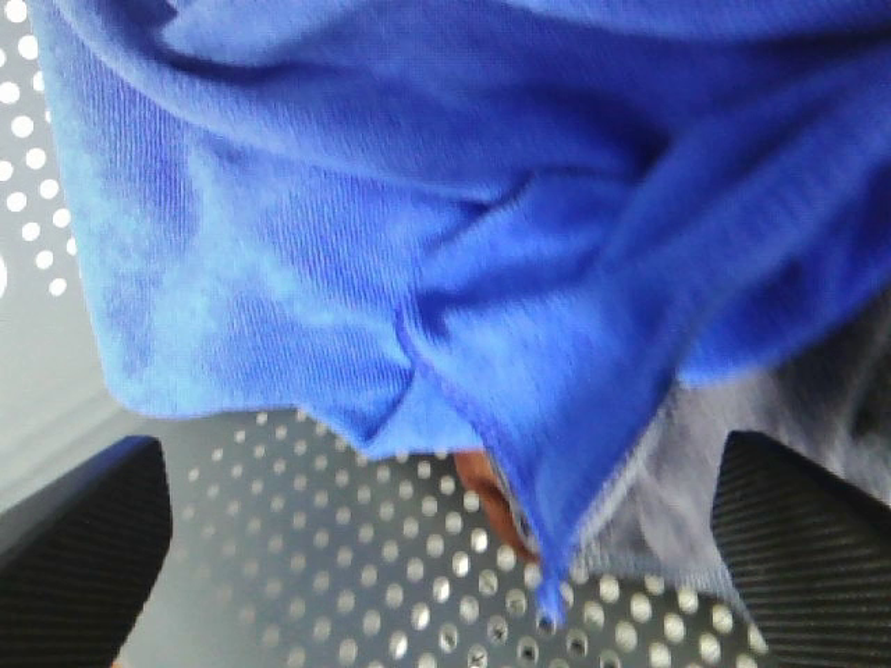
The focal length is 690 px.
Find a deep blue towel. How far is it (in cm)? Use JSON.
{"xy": [432, 223], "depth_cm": 17.3}
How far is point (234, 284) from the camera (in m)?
0.19
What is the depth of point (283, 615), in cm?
20.4
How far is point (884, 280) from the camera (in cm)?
12.9
